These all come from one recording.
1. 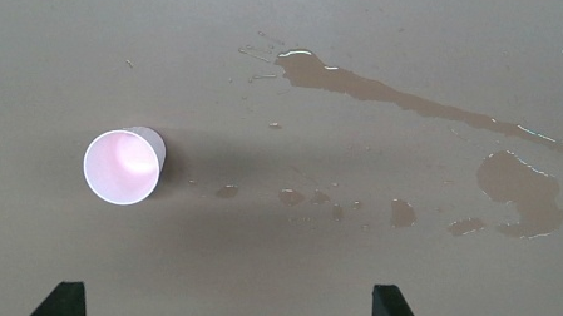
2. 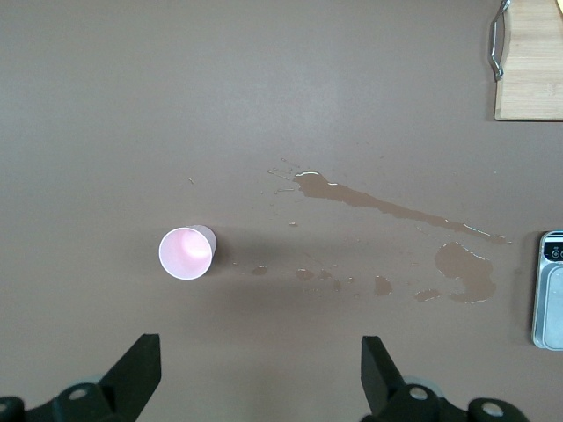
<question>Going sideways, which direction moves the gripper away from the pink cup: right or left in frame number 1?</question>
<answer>right</answer>
